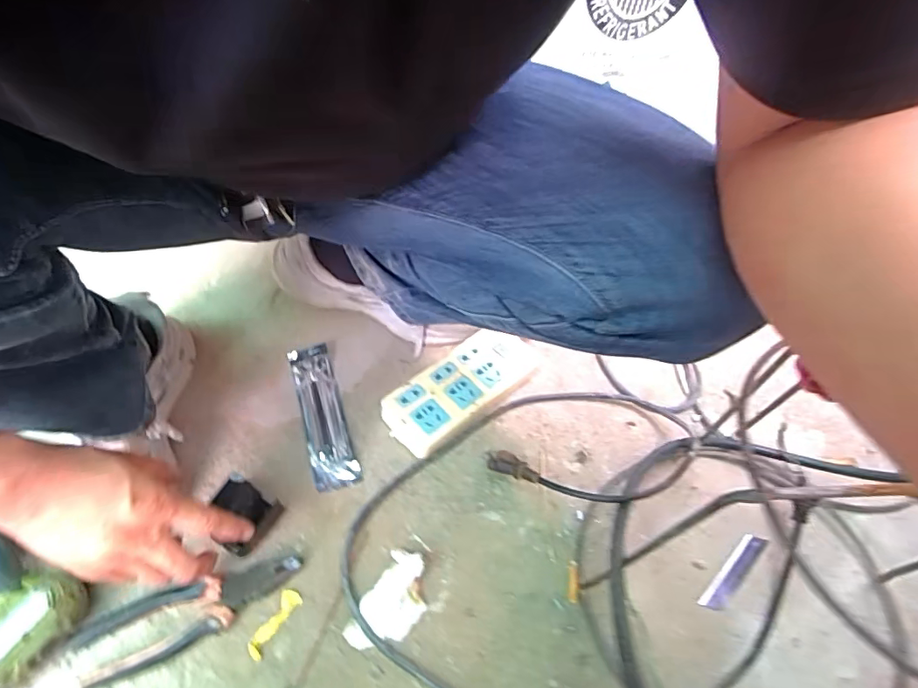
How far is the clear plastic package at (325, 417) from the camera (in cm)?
58.6
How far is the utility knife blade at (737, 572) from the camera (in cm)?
50.4
